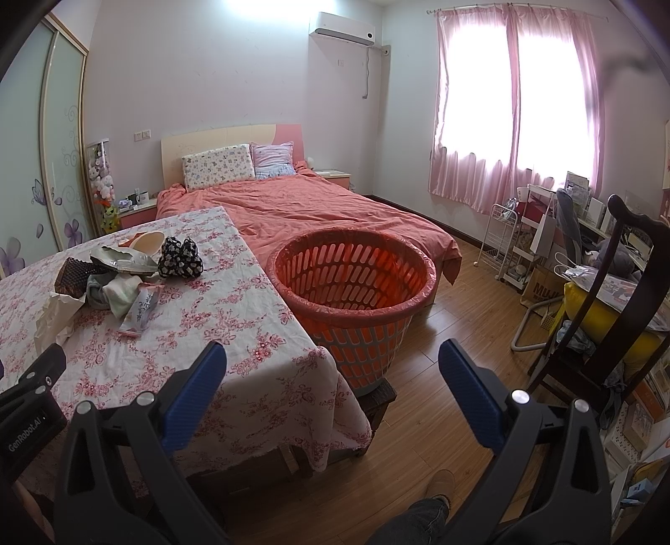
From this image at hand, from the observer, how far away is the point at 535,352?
110.7 centimetres

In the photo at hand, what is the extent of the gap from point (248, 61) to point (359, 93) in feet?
4.80

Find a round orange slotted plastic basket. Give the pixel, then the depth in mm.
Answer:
(356, 281), 582 mm

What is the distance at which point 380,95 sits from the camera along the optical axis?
2.83 m

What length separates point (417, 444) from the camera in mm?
767

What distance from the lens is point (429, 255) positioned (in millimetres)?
1187

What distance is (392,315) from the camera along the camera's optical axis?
31.4 centimetres

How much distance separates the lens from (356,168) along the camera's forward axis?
3208mm

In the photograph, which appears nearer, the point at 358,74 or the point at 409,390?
the point at 409,390

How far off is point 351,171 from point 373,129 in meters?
0.68

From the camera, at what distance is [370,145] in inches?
124.49

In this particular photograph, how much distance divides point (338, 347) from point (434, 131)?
2.73m

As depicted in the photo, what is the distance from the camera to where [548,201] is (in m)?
1.33

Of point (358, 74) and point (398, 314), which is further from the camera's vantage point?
point (358, 74)

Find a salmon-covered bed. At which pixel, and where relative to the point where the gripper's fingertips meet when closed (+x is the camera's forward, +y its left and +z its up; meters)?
[314, 210], offset (1.380, 0.114, 0.416)

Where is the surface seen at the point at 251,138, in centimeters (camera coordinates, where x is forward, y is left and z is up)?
(225.9, 82.8, 137.2)

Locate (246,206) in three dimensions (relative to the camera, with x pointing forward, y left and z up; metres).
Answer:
(1.571, 0.564, 0.437)

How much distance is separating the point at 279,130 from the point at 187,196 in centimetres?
123.0

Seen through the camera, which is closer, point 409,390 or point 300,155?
point 409,390
